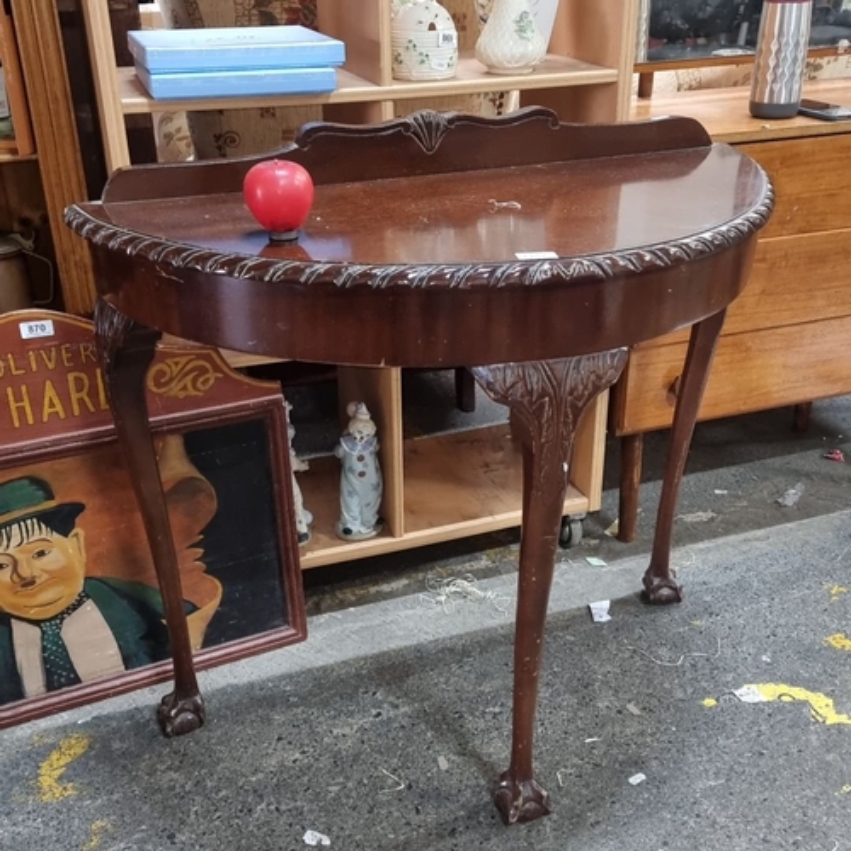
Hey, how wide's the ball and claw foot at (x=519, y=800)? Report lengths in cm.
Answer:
7
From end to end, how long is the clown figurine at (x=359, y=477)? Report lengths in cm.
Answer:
24
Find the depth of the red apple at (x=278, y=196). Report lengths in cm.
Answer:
187
